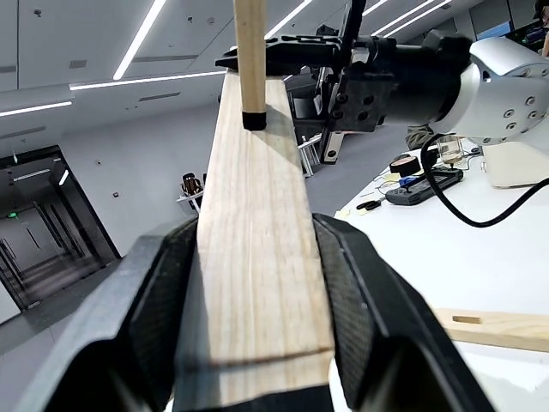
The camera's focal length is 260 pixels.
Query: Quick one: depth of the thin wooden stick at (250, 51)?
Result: 102 millimeters
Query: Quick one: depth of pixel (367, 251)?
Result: 65 millimeters
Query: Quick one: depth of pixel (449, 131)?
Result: 221 millimeters
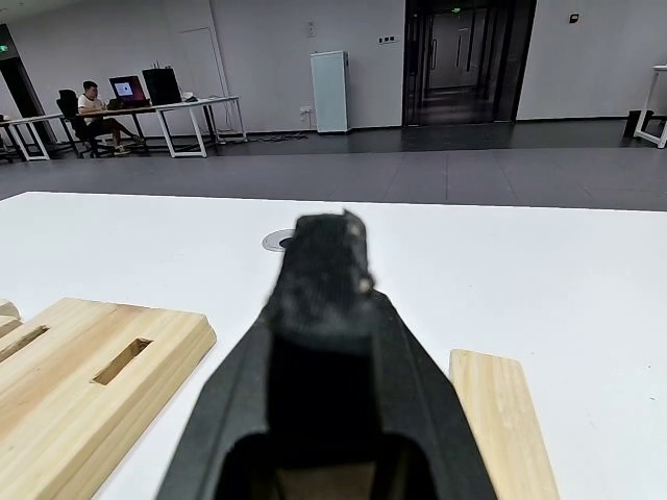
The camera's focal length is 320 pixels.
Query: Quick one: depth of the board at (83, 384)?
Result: 159 millimeters
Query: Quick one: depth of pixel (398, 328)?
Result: 76 millimeters
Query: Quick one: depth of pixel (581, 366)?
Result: 170 millimeters
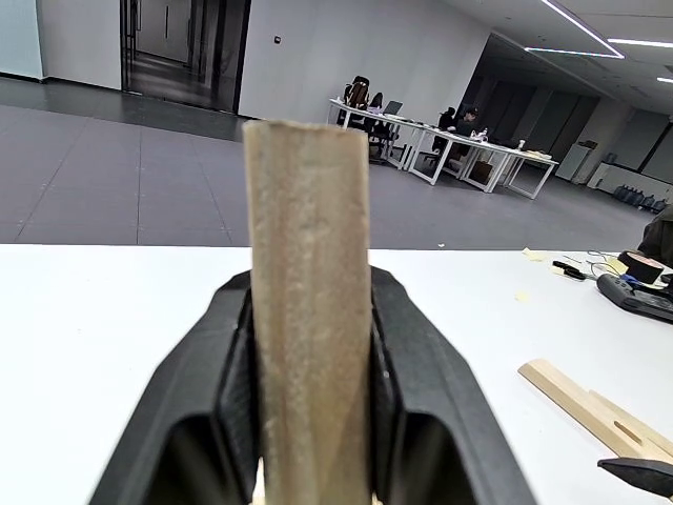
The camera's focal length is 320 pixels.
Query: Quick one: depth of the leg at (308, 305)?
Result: 61 millimeters
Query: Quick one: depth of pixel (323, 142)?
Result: 61 millimeters
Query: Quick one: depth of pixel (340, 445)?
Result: 63 millimeters
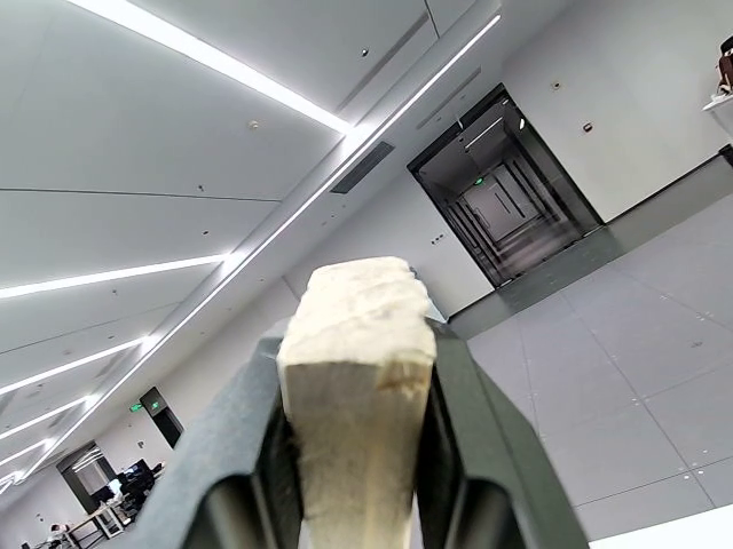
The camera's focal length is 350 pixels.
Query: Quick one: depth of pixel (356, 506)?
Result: 71 millimeters
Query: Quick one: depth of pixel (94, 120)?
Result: 1696 millimeters
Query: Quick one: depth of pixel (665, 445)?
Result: 1174 millimeters
